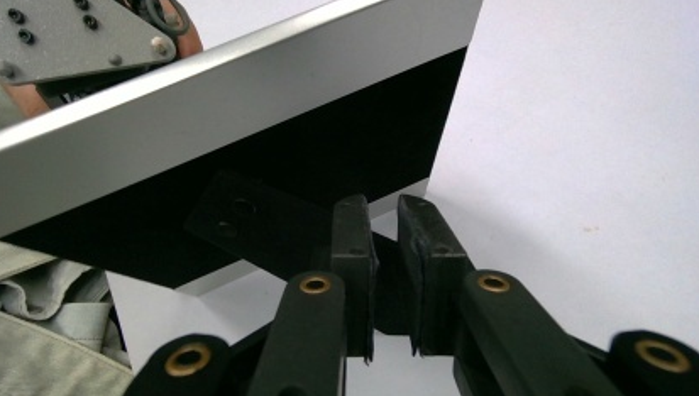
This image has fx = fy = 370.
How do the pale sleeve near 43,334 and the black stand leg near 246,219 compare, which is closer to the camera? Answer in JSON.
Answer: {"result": "black stand leg"}
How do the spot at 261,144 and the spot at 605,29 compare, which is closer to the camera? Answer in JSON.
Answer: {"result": "spot at 261,144"}
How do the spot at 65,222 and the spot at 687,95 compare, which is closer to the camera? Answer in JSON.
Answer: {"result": "spot at 65,222"}
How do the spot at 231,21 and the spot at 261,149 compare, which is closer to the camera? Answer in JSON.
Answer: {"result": "spot at 261,149"}
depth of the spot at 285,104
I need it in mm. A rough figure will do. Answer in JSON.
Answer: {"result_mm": 112}
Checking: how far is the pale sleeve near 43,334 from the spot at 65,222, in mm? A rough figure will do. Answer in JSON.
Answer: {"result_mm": 197}
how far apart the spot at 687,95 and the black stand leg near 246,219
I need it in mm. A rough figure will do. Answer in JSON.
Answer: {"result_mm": 301}
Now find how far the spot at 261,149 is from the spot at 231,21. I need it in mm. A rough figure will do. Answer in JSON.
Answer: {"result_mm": 334}
